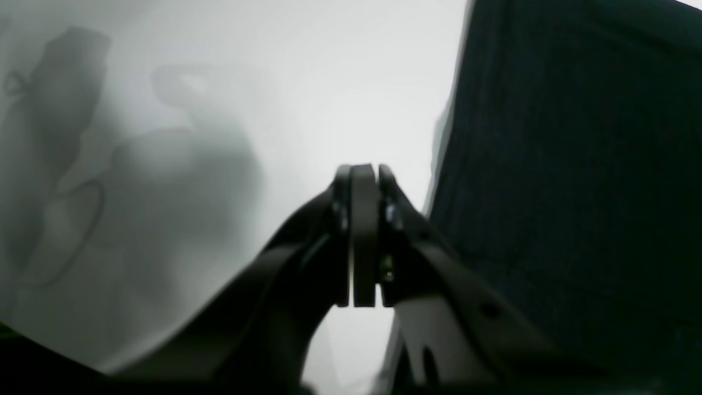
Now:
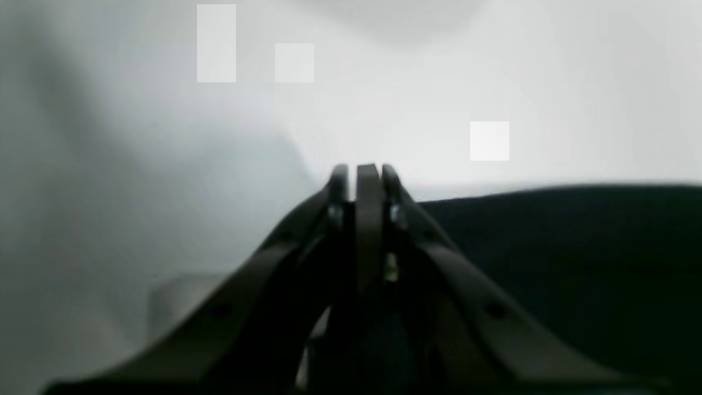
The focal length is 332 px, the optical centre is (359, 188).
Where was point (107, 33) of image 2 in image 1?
out of view
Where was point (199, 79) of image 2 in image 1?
out of view
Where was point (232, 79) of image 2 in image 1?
out of view
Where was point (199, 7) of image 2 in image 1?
out of view
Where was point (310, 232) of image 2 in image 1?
on the gripper
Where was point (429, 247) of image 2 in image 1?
on the gripper
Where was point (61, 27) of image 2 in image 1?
out of view
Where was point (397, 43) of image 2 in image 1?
out of view
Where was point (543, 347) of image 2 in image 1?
on the gripper
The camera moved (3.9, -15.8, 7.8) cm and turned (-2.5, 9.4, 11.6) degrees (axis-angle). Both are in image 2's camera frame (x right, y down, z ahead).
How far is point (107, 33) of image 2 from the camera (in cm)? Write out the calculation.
In image 1: out of view, so can't triangulate
Depth by eye ≈ 16.9 cm
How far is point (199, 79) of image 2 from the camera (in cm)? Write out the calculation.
In image 1: out of view, so can't triangulate
Depth by eye ≈ 16.4 cm
